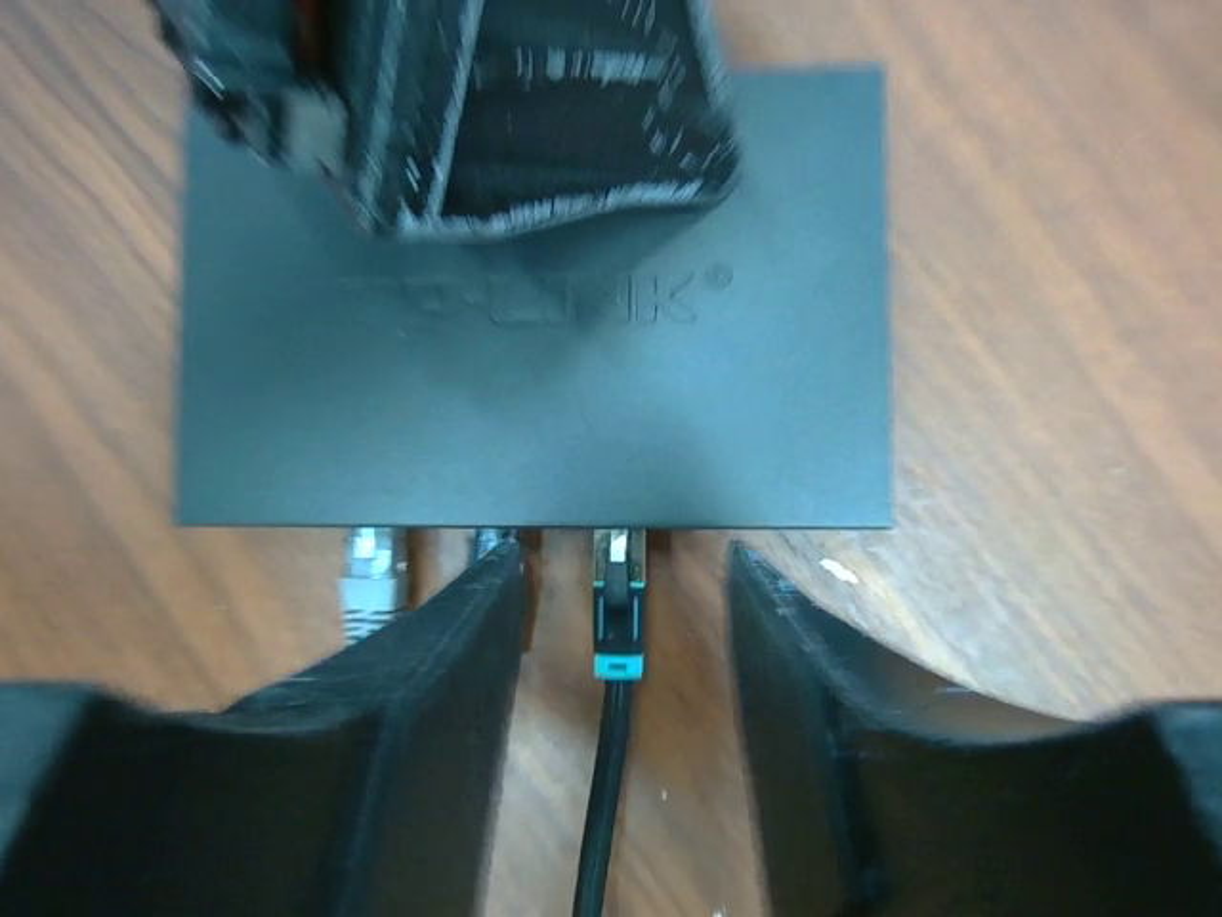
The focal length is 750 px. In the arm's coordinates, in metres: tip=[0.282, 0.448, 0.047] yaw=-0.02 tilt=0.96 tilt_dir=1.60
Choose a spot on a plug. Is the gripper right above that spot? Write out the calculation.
Plug: pixel (615, 608)
Going straight down, the gripper lands at: (625, 558)
Gap right in the picture ≈ -0.003 m
Gap up in the picture ≈ -0.011 m
Picture right, in the arm's axes = (cos(yaw), sin(yaw)) = (cos(-0.02), sin(-0.02)) = (1.000, -0.020)
Picture up, in the arm's axes = (-sin(yaw), cos(yaw)) = (0.020, 1.000)
Move = gap right * picture right + gap up * picture up = -0.003 * (1.000, -0.020) + (-0.011) * (0.020, 1.000) = (-0.003, -0.011) m
Target = tip + move = (0.282, 0.448) + (-0.003, -0.011) = (0.279, 0.437) m
Length of the move = sqrt((-0.003)^2 + (-0.011)^2) = 0.011 m
Lined up (within 0.02 m)? 0.011 < 0.02, so yes
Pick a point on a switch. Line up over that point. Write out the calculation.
Switch: pixel (535, 383)
Going straight down, the gripper lands at: (625, 558)
Gap right in the picture ≈ -0.019 m
Gap up in the picture ≈ 0.038 m
Picture right, in the arm's axes = (cos(yaw), sin(yaw)) = (cos(-0.02), sin(-0.02)) = (1.000, -0.020)
Picture up, in the arm's axes = (-sin(yaw), cos(yaw)) = (0.020, 1.000)
Move = gap right * picture right + gap up * picture up = -0.019 * (1.000, -0.020) + 0.038 * (0.020, 1.000) = (-0.018, 0.038) m
Target = tip + move = (0.282, 0.448) + (-0.018, 0.038) = (0.264, 0.486) m
Length of the move = sqrt((-0.018)^2 + 0.038^2) = 0.042 m
Lined up before the move (within 0.02 m)? 0.042 >= 0.02, so no
